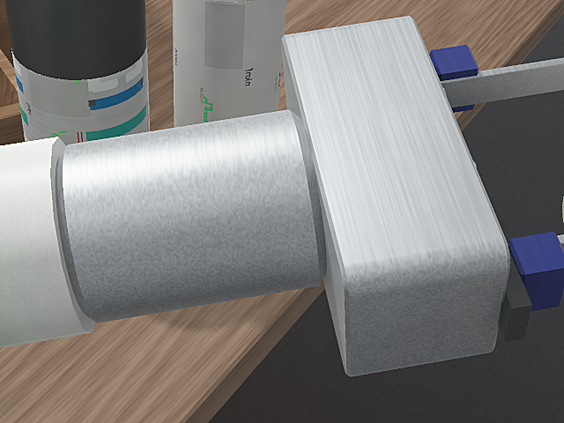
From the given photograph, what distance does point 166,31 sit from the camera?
0.83 metres

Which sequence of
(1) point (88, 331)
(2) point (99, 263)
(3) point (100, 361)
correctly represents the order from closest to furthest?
(2) point (99, 263) → (1) point (88, 331) → (3) point (100, 361)

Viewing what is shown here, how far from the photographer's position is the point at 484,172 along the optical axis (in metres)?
1.92

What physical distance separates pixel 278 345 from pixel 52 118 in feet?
3.47

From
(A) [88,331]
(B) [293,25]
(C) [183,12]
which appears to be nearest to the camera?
(A) [88,331]

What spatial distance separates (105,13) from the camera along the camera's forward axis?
48.3 centimetres

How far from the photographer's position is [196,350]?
1.835 feet

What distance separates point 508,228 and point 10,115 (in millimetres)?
1353

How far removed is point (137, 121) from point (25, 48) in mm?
78

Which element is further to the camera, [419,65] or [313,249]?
[419,65]

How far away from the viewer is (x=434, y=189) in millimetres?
264

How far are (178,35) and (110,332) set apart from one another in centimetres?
20.1

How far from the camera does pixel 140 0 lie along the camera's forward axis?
0.50m

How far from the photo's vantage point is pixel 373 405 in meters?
1.45

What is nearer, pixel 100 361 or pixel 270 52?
pixel 100 361

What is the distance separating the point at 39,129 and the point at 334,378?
3.392ft

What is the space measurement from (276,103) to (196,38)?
0.09 meters

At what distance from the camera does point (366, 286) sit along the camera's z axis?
248mm

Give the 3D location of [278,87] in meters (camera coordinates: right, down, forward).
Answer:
(-0.002, -0.088, 0.655)

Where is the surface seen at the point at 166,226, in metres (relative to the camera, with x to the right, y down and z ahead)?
(-0.034, 0.004, 0.269)

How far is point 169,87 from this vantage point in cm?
76.6

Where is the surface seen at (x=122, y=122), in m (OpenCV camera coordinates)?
(-0.092, -0.051, 0.534)

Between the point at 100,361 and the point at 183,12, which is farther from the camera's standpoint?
the point at 183,12
